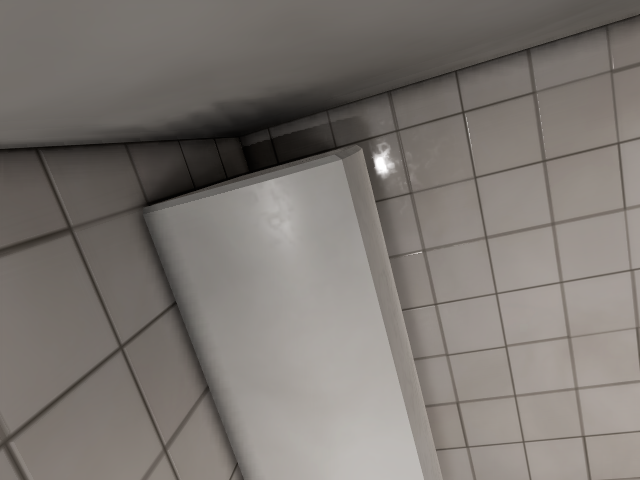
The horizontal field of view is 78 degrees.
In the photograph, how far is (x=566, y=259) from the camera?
950mm

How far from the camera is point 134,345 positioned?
501mm

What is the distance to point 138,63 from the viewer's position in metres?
0.254

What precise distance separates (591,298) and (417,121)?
23.94 inches

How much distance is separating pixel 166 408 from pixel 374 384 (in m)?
0.301

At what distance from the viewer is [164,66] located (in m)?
0.275

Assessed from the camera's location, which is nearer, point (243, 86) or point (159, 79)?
point (159, 79)

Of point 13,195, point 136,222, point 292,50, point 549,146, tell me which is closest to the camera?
point 292,50

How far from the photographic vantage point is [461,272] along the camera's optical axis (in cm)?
100.1

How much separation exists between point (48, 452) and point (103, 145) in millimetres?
363

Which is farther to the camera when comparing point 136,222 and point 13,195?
point 136,222

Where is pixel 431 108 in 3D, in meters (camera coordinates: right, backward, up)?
(0.257, -0.909, 0.304)

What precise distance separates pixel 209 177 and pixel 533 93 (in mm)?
725

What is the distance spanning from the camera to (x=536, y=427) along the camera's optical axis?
3.550 ft

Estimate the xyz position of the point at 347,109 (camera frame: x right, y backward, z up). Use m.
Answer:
(0.066, -0.941, 0.312)

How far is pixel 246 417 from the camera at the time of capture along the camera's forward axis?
0.638 metres

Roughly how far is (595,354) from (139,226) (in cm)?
109.8

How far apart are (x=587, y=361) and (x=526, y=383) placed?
0.158m

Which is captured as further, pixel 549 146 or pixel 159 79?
pixel 549 146

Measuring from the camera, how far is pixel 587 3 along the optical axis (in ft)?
1.643

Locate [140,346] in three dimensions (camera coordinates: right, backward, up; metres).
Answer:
(-0.233, -0.511, -0.138)

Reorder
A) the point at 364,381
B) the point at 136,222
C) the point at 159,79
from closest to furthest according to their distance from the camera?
the point at 159,79, the point at 136,222, the point at 364,381

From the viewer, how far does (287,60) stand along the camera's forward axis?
0.357 m
